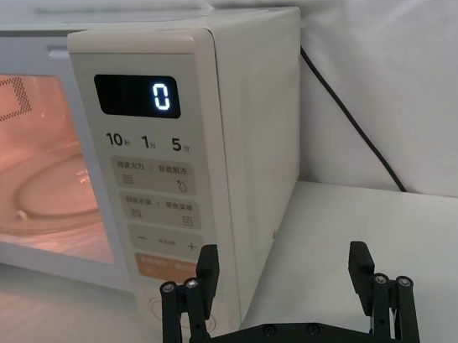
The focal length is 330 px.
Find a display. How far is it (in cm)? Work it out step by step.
Pixel: (126, 95)
Edges: (136, 116), (137, 75)
Span in pixels = sqrt((137 - 136)^2 + (116 - 75)^2) = 41 px
True span ≈ 2.4 cm
Distance from the camera = focal length * true span / span in pixels = 330 * 2.4 / 41 = 19.3 cm
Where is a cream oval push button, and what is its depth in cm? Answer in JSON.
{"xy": [135, 173], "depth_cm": 21.0}
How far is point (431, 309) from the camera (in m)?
0.305
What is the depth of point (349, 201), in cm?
47.2
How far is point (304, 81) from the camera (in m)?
0.464
